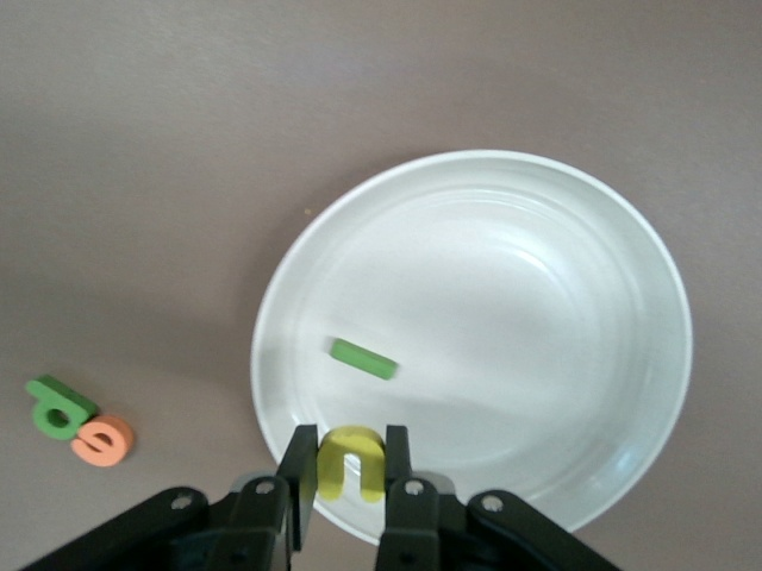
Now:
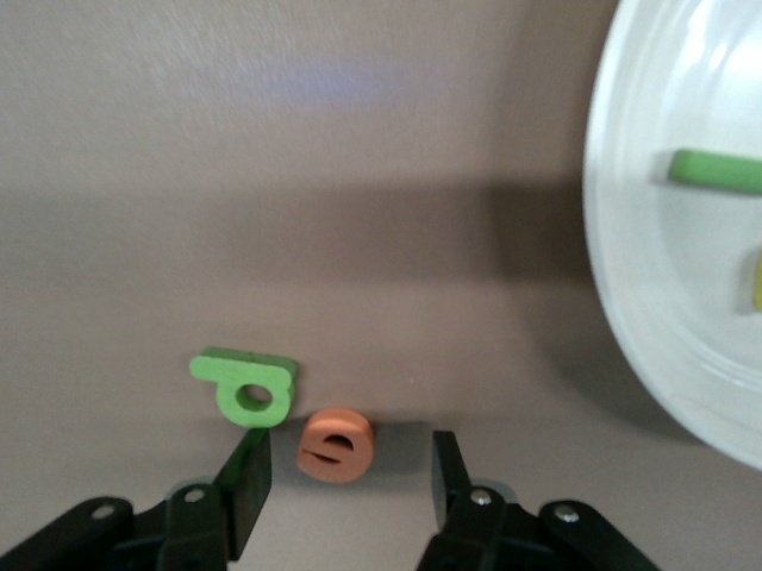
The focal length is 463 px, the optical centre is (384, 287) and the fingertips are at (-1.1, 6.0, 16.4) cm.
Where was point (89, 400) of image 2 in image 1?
out of view
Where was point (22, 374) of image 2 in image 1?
out of view
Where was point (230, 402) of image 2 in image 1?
[42, 414]
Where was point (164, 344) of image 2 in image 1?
[14, 366]
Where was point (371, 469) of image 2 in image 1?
[121, 461]
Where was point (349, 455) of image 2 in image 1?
[108, 448]
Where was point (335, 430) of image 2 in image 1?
[103, 430]
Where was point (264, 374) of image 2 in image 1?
[71, 408]
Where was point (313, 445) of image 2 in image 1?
[86, 435]
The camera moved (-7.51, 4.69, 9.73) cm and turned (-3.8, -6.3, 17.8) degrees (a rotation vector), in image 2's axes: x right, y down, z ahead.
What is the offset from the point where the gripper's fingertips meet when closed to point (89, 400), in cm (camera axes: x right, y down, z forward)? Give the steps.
Match in image 1: out of view, so can't triangulate
Depth ≈ 15.8 cm
Right of the camera = (x - centre x) · depth / focal length = (89 - 384) · 15.8 / 463 = -10.1 cm
Down from the camera = (y - centre y) · depth / focal length = (400 - 287) · 15.8 / 463 = 3.9 cm
From the fingertips = (right, down, depth) - fingertips = (-10.1, 3.9, 15.8) - (-1.1, 6.0, 16.4) = (-9.0, -2.1, -0.6) cm
Between the fingers? no
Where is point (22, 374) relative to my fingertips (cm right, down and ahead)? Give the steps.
Match in image 1: out of view, so can't triangulate
Depth ≈ 15.5 cm
Right of the camera ≈ -12.3 cm
Down from the camera ≈ 2.9 cm
From the fingertips = (right, down, depth) - fingertips = (-12.3, 2.9, 15.5) - (-1.1, 6.0, 16.4) = (-11.2, -3.1, -0.9) cm
Between the fingers? no
